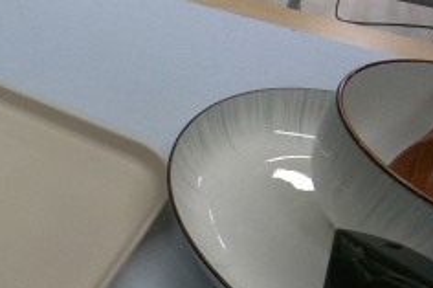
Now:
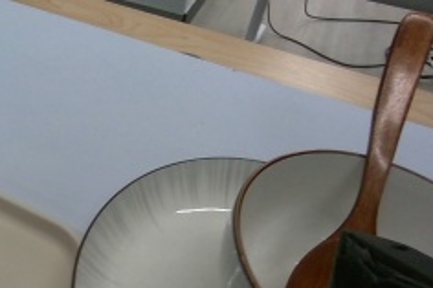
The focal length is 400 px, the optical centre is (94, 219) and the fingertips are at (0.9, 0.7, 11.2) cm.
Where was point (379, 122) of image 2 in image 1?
out of view
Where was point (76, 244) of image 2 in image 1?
[161, 158]
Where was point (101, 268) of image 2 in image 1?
[188, 178]
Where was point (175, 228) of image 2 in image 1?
[252, 153]
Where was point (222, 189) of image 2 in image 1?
[297, 117]
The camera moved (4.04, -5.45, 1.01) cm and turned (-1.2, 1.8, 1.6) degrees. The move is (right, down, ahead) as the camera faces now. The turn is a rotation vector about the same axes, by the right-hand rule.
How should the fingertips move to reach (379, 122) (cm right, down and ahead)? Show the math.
Same point in image 1: out of view, so can't triangulate
Estimated depth ≈ 18.3 cm
Right of the camera = (x − centre x) × depth ÷ focal length = (379 − 94) × 18.3 ÷ 400 = 13.0 cm
Down from the camera = (y − centre y) × depth ÷ focal length = (122 − 219) × 18.3 ÷ 400 = -4.4 cm
Offset = (right, down, depth) − fingertips = (13.0, -4.4, 18.3) − (0.9, 0.7, 11.2) = (12.1, -5.1, 7.1) cm
Is that point where the fingertips would close? no
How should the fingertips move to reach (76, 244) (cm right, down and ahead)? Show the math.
Same point in image 1: (161, 158)
Lens distortion: small
With the camera's turn undone = (161, 158) rotated by (1.2, -1.8, -1.6) degrees = (147, 148)
Shift in y = 148 − 244 = -96 px
Pixels from centre = 148 − 219 = -71 px
Depth = (focal length × move down − pixels from centre × move ahead) ÷ shift = (400 × (-5.45) − (-71) × 1.01) ÷ (-96) = (-2180 − (-71.71)) ÷ (-96) = -2108.29 ÷ (-96) = 22.0 cm
Right of the camera = (x − centre x) × depth ÷ focal length = (76 − 94) × 22.0 ÷ 400 = -1.0 cm
Down from the camera = (y − centre y) × depth ÷ focal length = (244 − 219) × 22.0 ÷ 400 = 1.4 cm
Offset = (right, down, depth) − fingertips = (-1.0, 1.4, 22.0) − (0.9, 0.7, 11.2) = (-1.9, 0.7, 10.8) cm
Is that point where the fingertips would close? no
